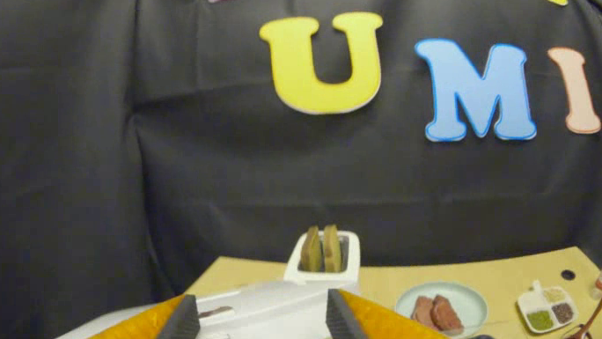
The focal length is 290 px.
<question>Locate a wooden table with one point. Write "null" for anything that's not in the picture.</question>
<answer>x=483, y=274</answer>
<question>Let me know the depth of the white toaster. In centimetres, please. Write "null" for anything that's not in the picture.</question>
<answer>52.1 centimeters</answer>
